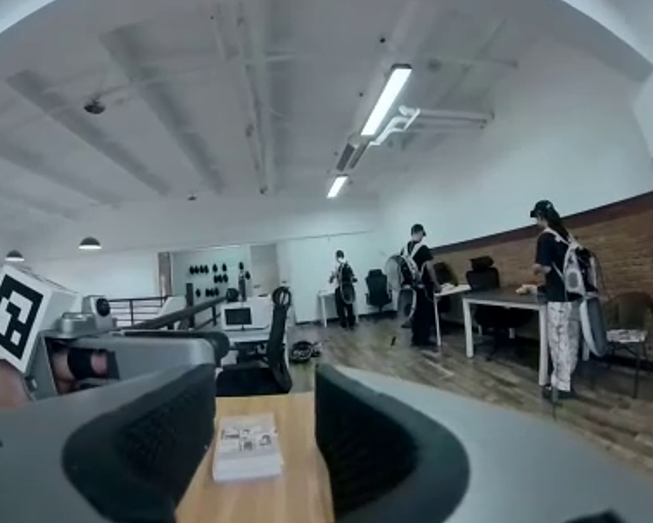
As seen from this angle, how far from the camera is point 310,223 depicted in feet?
18.36

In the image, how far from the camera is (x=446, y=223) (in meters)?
4.27

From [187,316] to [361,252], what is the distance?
168.72 inches

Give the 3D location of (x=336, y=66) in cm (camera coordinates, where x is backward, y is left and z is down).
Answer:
(-251.0, -20.2, -215.7)

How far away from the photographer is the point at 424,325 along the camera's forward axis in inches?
145.10

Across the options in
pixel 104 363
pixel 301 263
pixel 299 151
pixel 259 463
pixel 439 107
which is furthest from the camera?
pixel 301 263

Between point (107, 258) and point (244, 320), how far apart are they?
14.831 ft

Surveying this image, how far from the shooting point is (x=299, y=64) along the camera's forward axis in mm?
2411

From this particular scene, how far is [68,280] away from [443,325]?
7.89m

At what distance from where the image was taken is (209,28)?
174.7 cm

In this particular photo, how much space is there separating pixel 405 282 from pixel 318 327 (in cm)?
271.7

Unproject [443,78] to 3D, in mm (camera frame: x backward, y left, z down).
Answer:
(-2653, -1474, -2083)

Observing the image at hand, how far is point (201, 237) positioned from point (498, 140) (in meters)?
5.35

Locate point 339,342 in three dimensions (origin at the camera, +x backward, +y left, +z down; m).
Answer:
(-4.537, -0.250, 1.406)

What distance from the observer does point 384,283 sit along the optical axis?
6.22 meters

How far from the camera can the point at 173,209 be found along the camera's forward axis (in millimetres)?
4913

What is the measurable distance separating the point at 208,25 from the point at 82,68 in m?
1.51

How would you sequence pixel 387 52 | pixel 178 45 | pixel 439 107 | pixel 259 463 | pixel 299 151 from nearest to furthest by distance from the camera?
pixel 259 463 → pixel 178 45 → pixel 387 52 → pixel 439 107 → pixel 299 151

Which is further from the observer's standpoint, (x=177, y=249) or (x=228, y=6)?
(x=177, y=249)

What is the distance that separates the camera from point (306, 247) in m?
5.55

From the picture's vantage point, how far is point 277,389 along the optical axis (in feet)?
5.88

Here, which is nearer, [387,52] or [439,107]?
[387,52]

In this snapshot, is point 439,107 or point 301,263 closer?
point 439,107
